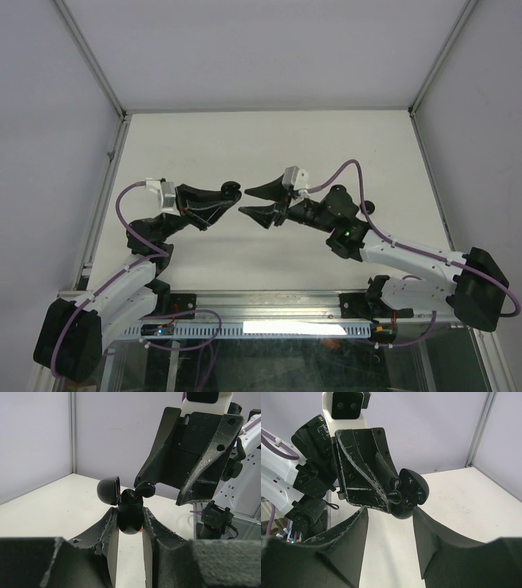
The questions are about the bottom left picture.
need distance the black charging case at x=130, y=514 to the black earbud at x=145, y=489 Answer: approximately 2.9 cm
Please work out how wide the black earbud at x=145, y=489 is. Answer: approximately 1.7 cm
